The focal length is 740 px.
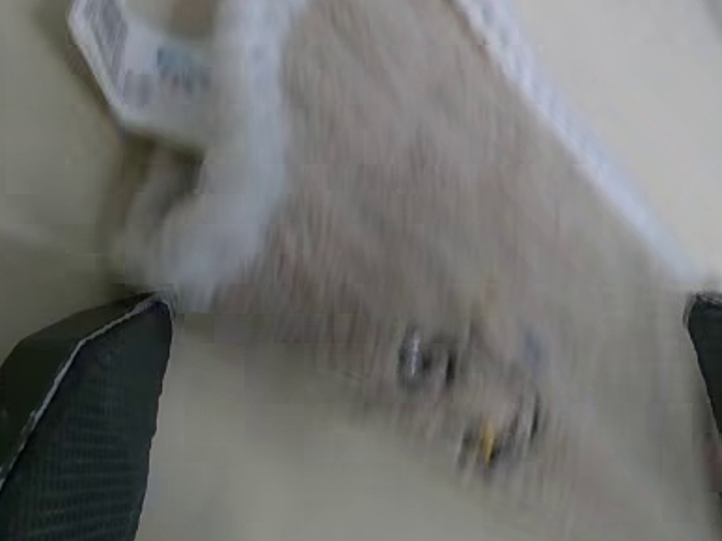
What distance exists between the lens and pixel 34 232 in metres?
0.086

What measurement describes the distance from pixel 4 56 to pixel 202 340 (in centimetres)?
4.3

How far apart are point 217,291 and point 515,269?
7.0 centimetres

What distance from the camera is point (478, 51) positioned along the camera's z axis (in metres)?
0.156

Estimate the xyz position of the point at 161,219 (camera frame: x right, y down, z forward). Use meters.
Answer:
(-0.026, -0.007, 0.097)

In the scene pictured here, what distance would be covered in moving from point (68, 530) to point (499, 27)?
0.453ft

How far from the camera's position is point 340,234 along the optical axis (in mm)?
110

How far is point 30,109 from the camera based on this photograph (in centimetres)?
8.9

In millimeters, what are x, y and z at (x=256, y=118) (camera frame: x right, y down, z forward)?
(-14, -21, 102)

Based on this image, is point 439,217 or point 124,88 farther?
point 439,217

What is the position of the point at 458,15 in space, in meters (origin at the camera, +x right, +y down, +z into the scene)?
(0.020, -0.053, 0.151)

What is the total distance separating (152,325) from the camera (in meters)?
0.092

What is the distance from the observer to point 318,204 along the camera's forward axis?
10.8 cm

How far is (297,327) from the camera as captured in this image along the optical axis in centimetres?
10.7

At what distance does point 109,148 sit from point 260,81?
0.077 feet

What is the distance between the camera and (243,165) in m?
0.098

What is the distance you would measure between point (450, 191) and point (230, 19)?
50mm

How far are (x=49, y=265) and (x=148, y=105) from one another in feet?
0.086

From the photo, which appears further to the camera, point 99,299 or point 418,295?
point 418,295

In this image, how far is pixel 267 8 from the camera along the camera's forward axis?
111 mm
